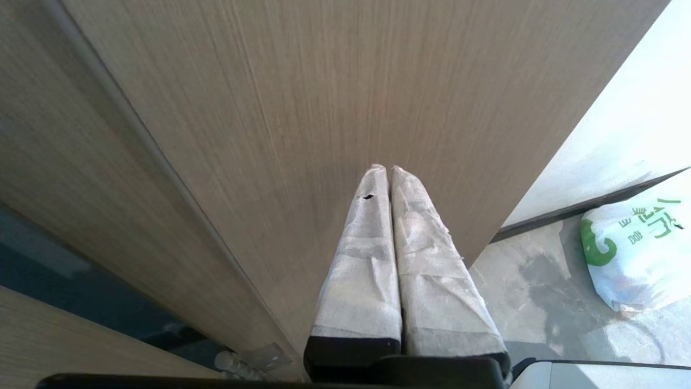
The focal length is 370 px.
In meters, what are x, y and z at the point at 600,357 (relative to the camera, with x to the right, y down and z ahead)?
(0.503, 0.321, 0.711)

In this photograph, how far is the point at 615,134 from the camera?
60.4 centimetres

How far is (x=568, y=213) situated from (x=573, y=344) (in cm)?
29.9

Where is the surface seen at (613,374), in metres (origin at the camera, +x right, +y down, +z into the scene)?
(0.344, 0.231, 0.462)

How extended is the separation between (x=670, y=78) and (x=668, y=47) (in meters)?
0.086

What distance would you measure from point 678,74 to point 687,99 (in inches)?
4.50

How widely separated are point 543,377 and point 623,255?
0.389m

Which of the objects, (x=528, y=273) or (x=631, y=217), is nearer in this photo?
(x=631, y=217)

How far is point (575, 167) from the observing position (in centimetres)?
67.1

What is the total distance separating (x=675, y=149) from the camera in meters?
0.760

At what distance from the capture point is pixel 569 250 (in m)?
0.833

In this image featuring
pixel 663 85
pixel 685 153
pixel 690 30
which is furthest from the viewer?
pixel 685 153

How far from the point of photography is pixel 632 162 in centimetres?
74.7

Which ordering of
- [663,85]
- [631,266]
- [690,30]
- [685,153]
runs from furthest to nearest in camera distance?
[685,153] > [631,266] > [663,85] > [690,30]

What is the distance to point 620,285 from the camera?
70.8cm

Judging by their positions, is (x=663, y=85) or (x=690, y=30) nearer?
(x=690, y=30)

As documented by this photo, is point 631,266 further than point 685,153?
No

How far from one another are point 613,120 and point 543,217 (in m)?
0.336

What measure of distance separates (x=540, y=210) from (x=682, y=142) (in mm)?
306

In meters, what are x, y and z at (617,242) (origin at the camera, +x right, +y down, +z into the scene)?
(0.541, 0.095, 0.721)

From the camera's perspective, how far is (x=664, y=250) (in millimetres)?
643

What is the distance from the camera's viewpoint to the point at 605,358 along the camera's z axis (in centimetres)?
70.9

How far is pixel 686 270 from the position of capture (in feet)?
2.115
